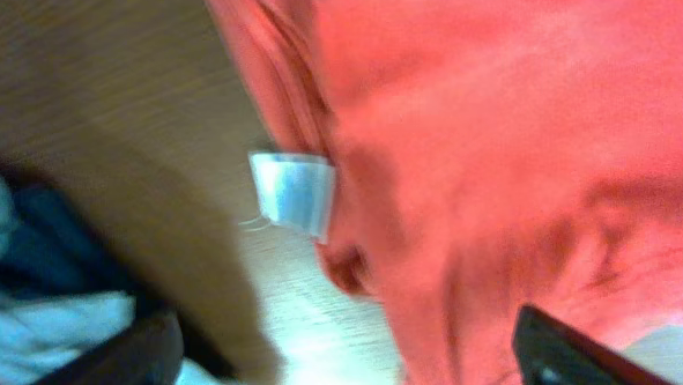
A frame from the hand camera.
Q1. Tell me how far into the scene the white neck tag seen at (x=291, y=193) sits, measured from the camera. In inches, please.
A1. 6.9

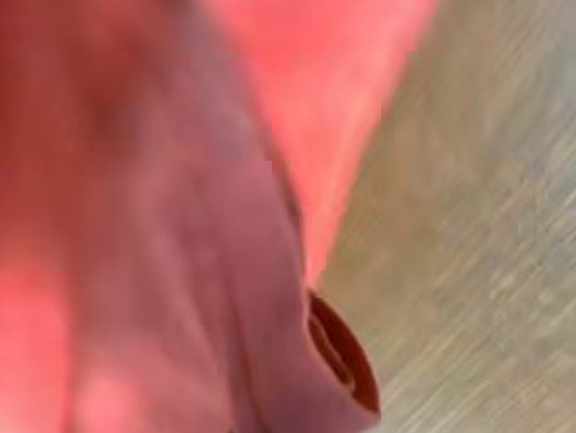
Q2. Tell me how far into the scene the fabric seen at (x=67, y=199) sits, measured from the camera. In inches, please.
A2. 7.8

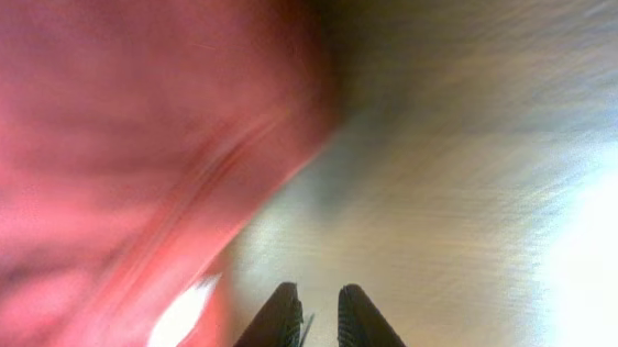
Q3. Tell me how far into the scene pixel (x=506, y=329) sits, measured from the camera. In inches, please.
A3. 4.2

